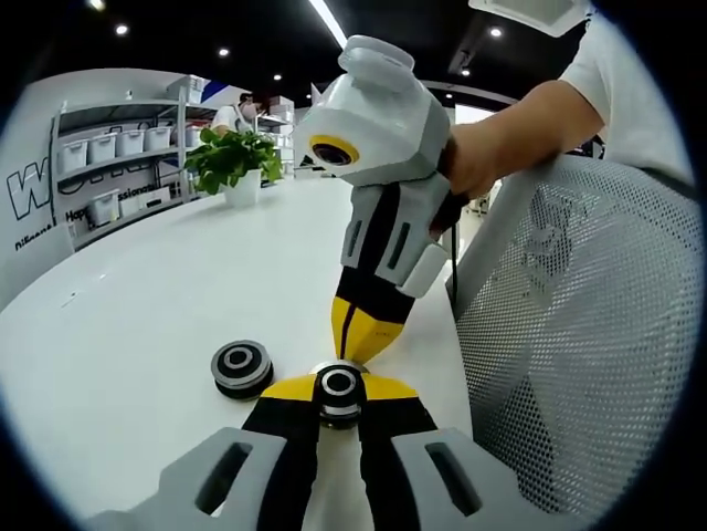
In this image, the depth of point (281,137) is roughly 3817 mm.
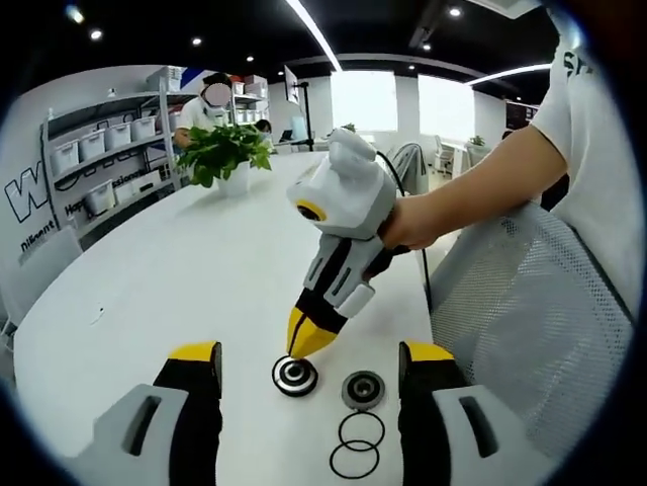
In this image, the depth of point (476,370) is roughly 156 mm.
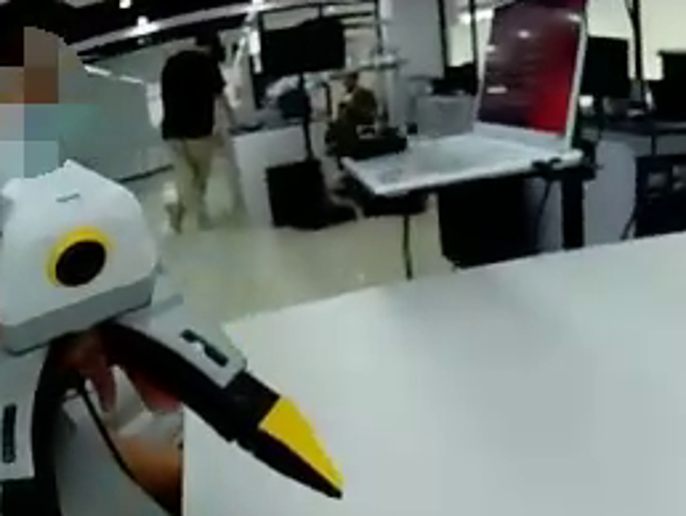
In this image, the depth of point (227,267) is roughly 3259 mm.
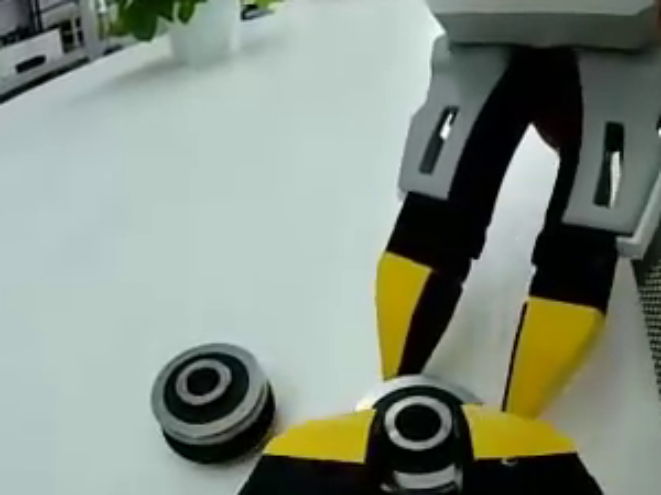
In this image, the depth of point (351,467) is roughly 88 mm.
